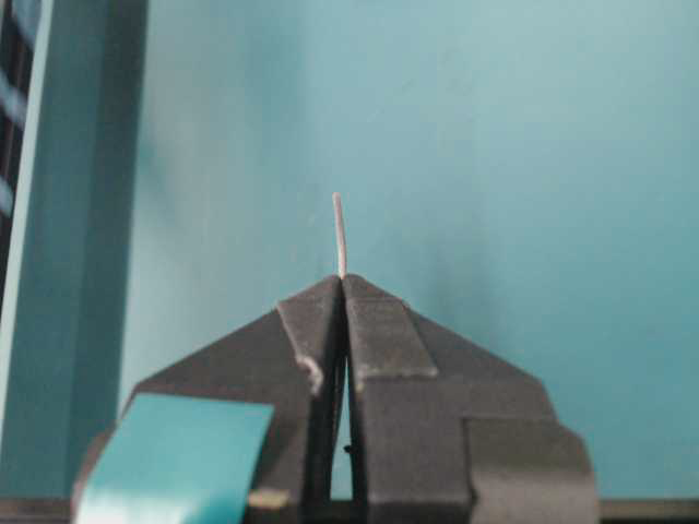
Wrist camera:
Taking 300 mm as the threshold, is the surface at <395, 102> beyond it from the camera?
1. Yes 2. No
2.
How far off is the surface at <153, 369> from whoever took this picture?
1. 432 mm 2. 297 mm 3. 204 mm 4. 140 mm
3.
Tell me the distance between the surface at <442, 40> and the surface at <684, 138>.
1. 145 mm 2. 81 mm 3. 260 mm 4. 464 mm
2.
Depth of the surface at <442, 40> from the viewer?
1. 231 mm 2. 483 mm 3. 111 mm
1.
